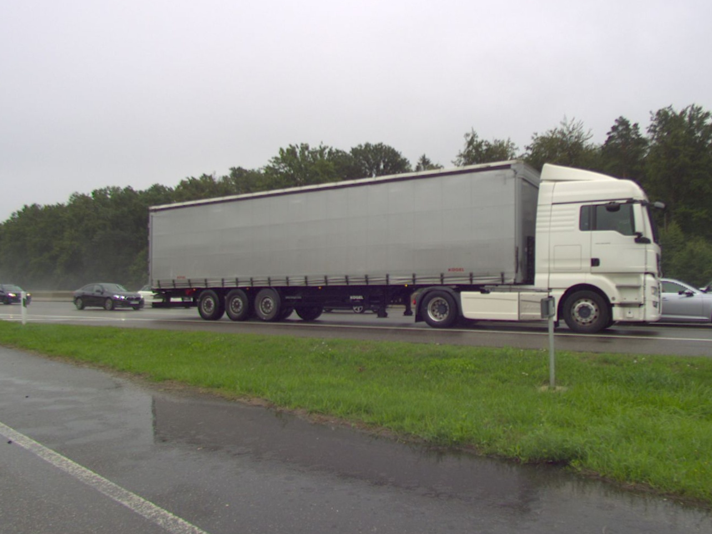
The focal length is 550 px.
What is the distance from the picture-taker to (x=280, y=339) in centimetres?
1158

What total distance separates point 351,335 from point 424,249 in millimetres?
3518

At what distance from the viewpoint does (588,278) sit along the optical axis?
12497 mm

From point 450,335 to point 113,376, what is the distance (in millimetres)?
6710

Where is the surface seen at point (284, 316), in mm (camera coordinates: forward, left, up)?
(19614, 2501, -1716)

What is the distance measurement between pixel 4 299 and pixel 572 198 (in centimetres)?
4342

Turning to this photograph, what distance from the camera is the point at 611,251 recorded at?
13.2m

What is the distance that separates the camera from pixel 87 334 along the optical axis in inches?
574

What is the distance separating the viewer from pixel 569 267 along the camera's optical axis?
12563 millimetres

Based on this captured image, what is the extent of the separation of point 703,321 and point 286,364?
38.6 feet

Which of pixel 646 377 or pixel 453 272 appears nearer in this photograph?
pixel 646 377

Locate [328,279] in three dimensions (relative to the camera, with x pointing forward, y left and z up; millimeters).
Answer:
(15977, 769, -349)

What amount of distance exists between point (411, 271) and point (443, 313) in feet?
4.58

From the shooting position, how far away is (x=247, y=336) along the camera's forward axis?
40.3 feet

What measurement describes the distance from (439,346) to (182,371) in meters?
4.36

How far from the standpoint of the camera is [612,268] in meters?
13.3

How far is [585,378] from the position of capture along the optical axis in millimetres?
7385

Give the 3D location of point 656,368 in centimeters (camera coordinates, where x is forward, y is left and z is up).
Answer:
(741, -410, -134)

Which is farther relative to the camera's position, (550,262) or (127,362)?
(550,262)

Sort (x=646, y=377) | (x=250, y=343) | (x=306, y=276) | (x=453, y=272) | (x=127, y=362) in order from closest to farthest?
(x=646, y=377), (x=127, y=362), (x=250, y=343), (x=453, y=272), (x=306, y=276)

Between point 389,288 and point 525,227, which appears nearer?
point 525,227

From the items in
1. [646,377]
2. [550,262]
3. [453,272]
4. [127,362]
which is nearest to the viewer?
[646,377]

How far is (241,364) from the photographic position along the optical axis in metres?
10.1
